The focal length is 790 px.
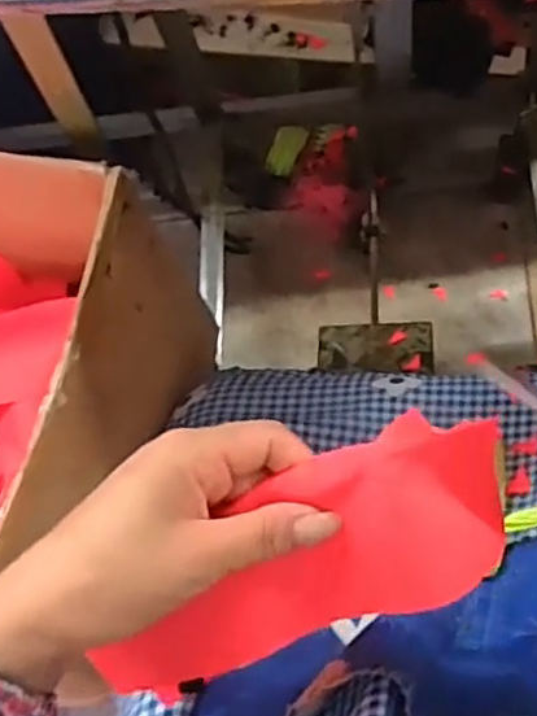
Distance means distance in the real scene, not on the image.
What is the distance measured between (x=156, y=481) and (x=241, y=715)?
0.20 m

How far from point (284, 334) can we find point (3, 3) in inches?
30.54

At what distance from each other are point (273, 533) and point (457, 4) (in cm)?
81.6

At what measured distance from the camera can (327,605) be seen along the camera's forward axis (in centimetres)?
35.3

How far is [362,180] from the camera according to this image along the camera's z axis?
1153 mm

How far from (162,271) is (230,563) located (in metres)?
0.32

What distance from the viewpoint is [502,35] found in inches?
39.24

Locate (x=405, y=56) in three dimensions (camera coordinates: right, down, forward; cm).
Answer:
(17.8, -39.3, 99.2)

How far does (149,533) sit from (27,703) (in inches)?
2.87

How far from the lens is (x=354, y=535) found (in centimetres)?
34.5

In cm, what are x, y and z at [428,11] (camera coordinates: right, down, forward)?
(19.8, -43.0, 93.4)

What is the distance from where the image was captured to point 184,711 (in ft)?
1.49

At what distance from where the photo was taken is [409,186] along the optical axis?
1166 millimetres

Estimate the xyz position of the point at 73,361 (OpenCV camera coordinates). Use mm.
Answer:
(-113, 0, 506)

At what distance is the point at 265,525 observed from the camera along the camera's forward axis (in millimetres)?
339

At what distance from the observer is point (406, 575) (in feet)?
1.12

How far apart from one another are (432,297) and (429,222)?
119 millimetres

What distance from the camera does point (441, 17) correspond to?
94.5cm
